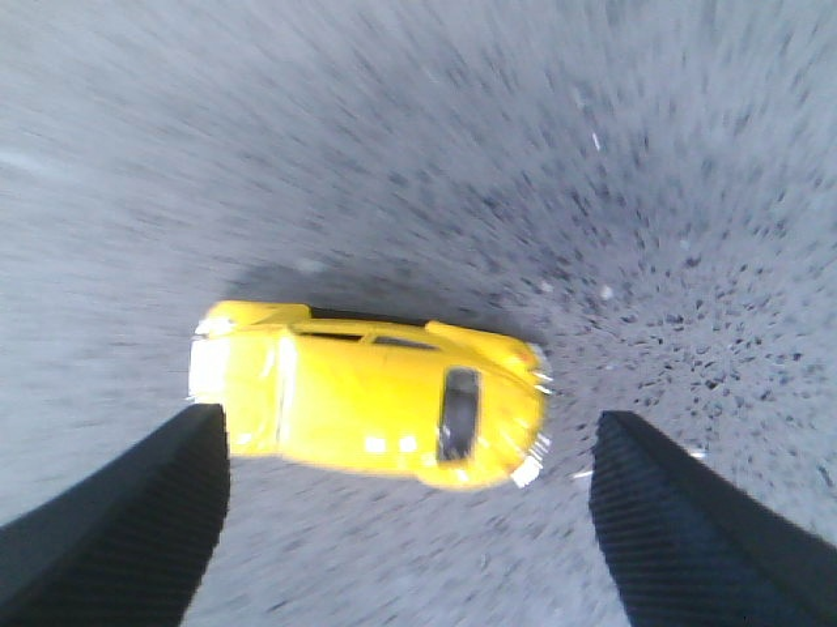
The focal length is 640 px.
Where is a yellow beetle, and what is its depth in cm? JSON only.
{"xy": [437, 401], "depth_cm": 16.9}
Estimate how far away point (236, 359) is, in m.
0.17
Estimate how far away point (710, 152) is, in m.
0.19
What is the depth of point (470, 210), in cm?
20.5
